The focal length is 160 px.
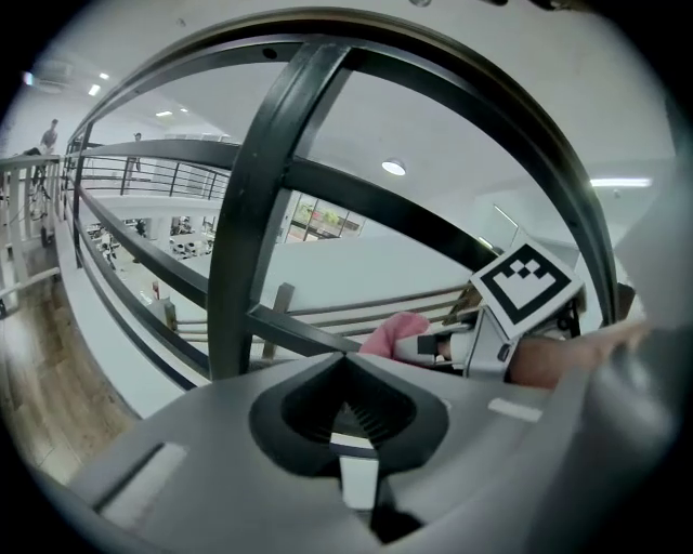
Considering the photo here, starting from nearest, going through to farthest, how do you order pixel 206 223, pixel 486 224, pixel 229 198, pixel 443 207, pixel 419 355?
pixel 229 198 → pixel 419 355 → pixel 486 224 → pixel 443 207 → pixel 206 223

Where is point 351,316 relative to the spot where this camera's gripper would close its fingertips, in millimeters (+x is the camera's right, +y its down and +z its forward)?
(83, 377, 1563)

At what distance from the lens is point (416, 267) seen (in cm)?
151.9

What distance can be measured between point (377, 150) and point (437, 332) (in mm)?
5017

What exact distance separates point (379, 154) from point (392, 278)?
13.365 ft

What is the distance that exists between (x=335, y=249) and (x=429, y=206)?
10.762ft

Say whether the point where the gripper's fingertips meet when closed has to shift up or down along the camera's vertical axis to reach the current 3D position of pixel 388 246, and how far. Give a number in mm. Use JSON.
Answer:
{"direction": "up", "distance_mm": 329}

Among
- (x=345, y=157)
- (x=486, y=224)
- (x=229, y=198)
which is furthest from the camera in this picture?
(x=345, y=157)

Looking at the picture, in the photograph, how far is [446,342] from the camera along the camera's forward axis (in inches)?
4.93

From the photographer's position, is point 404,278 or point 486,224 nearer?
point 404,278

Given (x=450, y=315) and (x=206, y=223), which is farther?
(x=206, y=223)

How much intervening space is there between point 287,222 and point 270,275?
19.456 feet

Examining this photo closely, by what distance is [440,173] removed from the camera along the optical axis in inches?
119.67

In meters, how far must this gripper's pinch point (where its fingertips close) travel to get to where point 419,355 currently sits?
0.079

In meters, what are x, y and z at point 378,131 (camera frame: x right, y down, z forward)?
(0.823, -3.320, 3.000)

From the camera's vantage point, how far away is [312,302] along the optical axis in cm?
167.1

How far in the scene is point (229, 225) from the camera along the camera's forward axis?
11.1cm

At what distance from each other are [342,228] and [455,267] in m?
5.767

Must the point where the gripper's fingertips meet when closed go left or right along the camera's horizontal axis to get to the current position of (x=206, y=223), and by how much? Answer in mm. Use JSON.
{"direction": "left", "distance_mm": 6904}

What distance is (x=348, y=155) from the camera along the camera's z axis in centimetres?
443.9

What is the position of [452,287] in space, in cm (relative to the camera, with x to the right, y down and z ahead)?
(113.5, 12.4, 151.2)

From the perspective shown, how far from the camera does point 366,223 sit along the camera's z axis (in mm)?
6705

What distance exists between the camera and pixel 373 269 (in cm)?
155.3

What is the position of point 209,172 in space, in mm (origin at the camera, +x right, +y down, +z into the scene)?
(-3470, -2691, 3139)

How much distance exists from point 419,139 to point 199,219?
362.58 inches

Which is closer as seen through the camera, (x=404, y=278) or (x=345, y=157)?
(x=404, y=278)

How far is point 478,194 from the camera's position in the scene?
6.436ft
